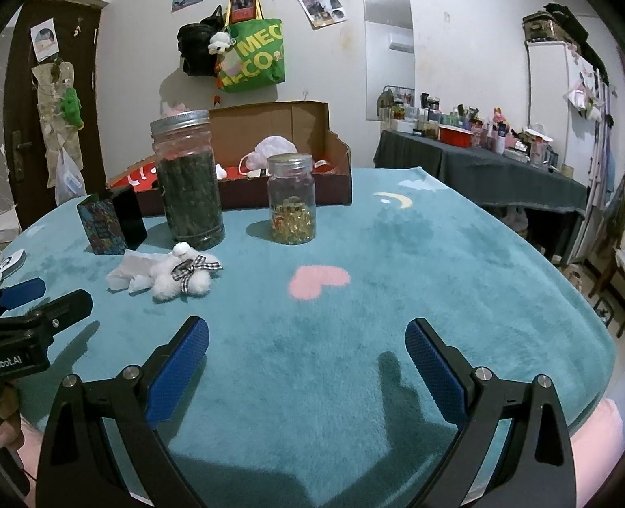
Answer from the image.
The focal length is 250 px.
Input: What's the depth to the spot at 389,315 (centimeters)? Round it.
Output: 15 centimeters from the camera.
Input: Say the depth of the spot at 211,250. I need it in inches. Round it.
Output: That's 9 inches.
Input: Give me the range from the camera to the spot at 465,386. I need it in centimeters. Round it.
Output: About 6 centimeters from the camera.
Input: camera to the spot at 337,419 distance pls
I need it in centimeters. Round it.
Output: Somewhere near 9 centimeters.
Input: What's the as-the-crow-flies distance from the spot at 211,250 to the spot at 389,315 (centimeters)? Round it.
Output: About 16 centimeters.
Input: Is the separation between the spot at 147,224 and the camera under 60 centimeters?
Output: Yes
